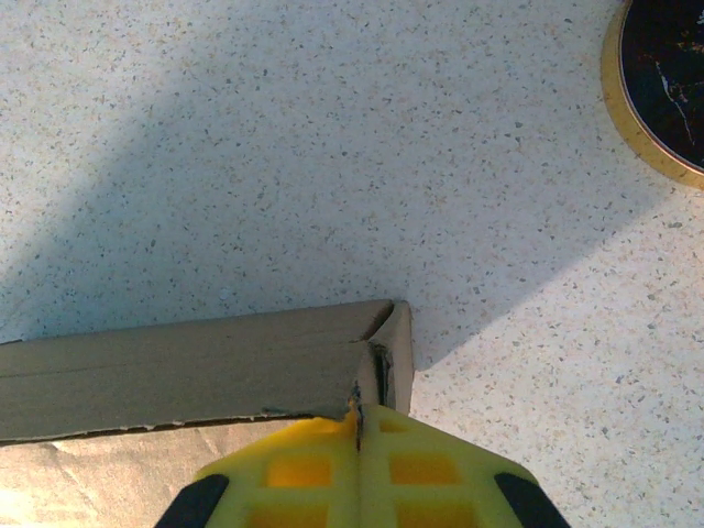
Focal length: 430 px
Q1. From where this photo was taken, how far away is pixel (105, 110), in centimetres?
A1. 31.0 centimetres

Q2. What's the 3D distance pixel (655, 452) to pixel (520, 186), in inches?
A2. 6.9 inches

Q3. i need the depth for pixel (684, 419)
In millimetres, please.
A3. 248 millimetres

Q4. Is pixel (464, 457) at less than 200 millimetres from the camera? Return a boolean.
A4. True

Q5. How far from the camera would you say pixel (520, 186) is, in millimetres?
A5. 264 millimetres

